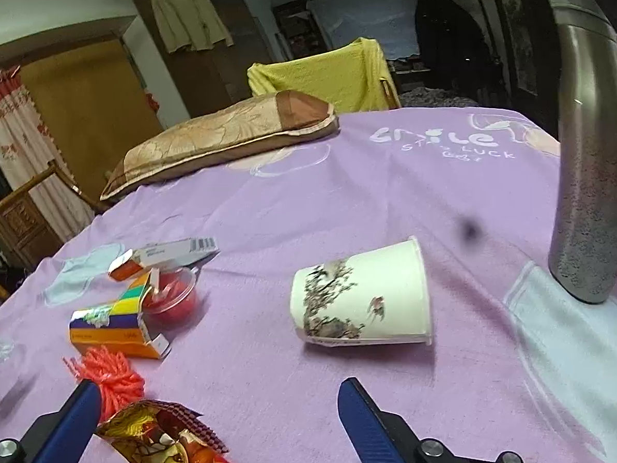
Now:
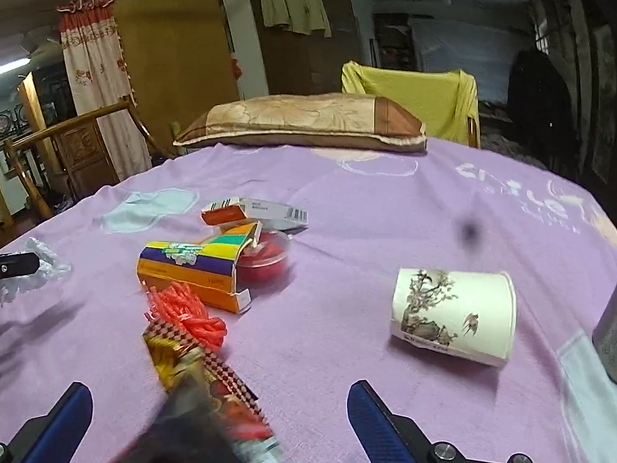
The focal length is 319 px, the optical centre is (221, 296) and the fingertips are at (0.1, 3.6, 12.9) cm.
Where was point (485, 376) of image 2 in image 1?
[417, 353]
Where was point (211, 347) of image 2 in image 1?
[133, 399]
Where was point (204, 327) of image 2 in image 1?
[121, 382]
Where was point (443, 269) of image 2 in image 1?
[345, 255]
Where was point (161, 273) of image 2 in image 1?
[88, 339]
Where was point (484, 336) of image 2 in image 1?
[395, 317]
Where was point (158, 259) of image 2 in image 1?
[83, 326]
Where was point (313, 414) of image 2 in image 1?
[236, 442]
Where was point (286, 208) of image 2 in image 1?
[188, 242]
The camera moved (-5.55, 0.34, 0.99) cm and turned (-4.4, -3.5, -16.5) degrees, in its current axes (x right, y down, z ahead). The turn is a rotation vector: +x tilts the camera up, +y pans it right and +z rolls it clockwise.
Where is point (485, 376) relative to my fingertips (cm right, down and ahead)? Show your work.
Same point in image 1: (417, 353)
Lens distortion: too large to triangulate
Depth ≈ 14.5 cm
Right of the camera ≈ 16.7 cm
Down from the camera ≈ 5.1 cm
Offset = (right, down, depth) - fingertips = (16.7, 5.1, 14.5) - (0.1, 3.6, 12.9) = (16.6, 1.5, 1.6) cm
Between the fingers? no
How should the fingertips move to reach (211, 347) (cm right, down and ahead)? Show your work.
Same point in image 1: (133, 399)
Lens distortion: too large to triangulate
Depth ≈ 19.6 cm
Right of the camera = (x - centre x) × depth / focal length = (211 - 221) × 19.6 / 319 = -0.6 cm
Down from the camera = (y - centre y) × depth / focal length = (347 - 296) × 19.6 / 319 = 3.1 cm
Offset = (right, down, depth) - fingertips = (-0.6, 3.1, 19.6) - (0.1, 3.6, 12.9) = (-0.7, -0.5, 6.7) cm
Between the fingers? no
